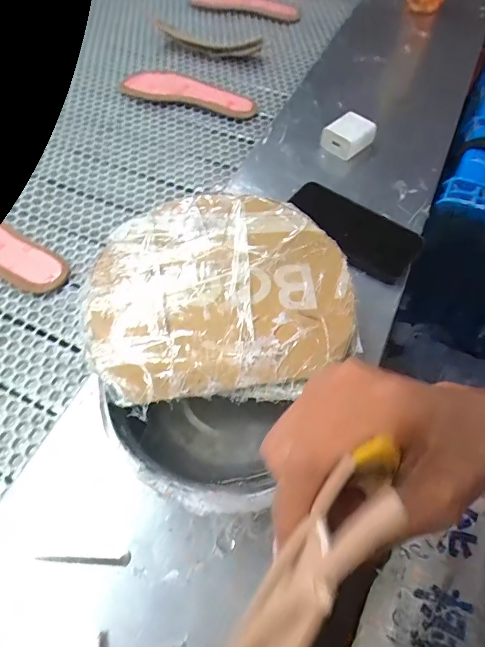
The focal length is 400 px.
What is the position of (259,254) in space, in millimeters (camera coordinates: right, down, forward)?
(15, -62, 363)

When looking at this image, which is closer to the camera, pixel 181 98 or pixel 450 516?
pixel 450 516

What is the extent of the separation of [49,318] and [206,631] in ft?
1.082

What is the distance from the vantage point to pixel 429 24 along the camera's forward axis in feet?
2.484

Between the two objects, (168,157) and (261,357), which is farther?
(168,157)

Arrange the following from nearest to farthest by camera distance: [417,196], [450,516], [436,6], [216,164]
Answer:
[450,516] → [417,196] → [216,164] → [436,6]

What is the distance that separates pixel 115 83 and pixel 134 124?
11.7 centimetres

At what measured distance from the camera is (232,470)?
32.7 centimetres

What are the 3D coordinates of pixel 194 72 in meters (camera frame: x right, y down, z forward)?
(-0.082, -0.427, 0.689)

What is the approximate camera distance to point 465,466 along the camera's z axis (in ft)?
0.549

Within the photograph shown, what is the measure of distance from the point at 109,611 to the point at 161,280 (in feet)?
0.825

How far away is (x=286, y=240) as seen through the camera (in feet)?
1.209

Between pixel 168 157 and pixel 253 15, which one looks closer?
pixel 168 157

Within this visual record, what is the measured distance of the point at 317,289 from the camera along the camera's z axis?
1.128 ft

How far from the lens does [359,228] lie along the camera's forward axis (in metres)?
0.499

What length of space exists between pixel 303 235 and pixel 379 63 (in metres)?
0.464

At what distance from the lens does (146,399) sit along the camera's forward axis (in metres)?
0.302

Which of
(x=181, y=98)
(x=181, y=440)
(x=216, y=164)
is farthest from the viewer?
(x=181, y=98)

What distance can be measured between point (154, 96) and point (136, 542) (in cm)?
62.4

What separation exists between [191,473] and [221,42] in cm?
74.1

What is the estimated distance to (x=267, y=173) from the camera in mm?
528

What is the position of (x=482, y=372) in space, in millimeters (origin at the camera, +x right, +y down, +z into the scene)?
(675, 139, 1140)

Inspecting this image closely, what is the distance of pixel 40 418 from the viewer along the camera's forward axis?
387mm
